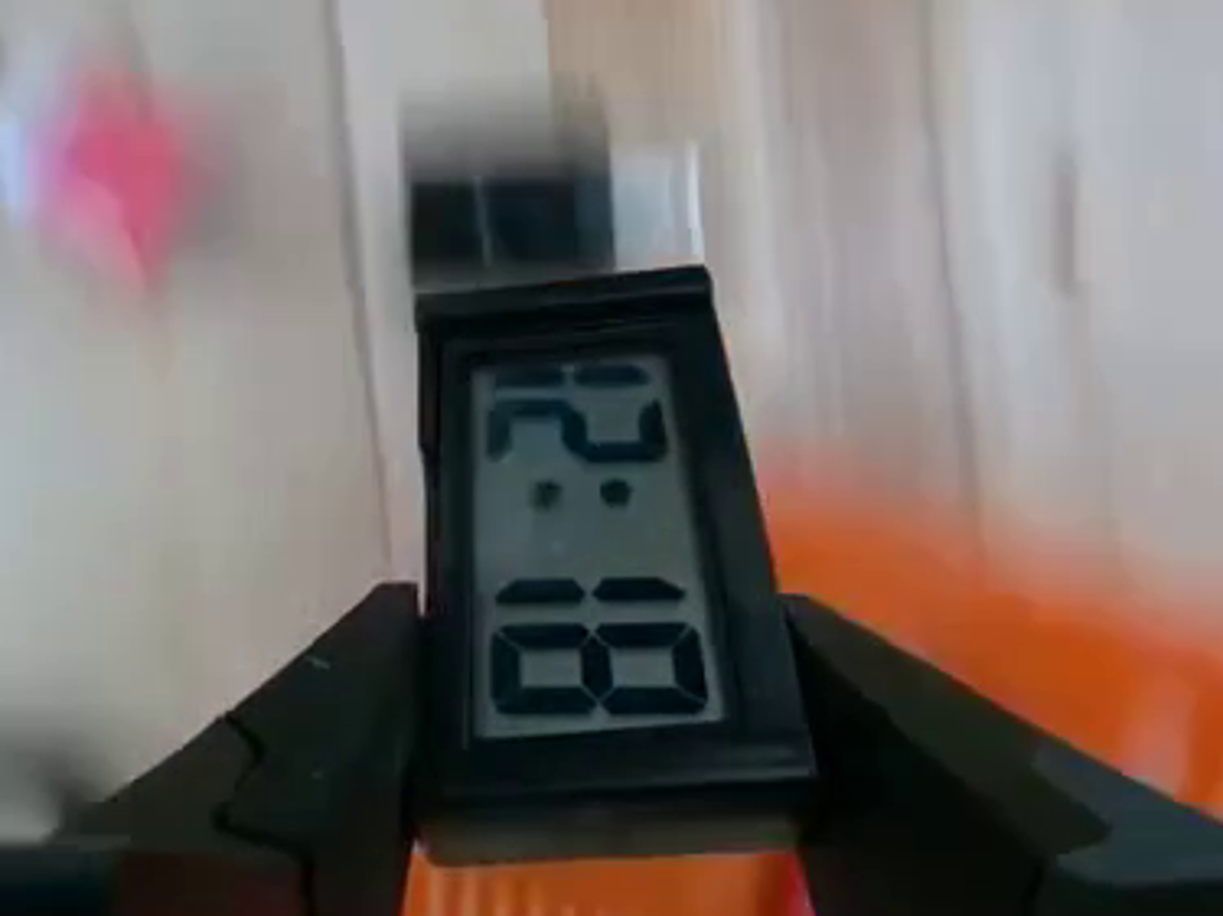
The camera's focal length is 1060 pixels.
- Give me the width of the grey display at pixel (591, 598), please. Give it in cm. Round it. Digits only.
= 3
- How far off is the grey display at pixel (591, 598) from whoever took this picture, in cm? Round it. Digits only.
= 10
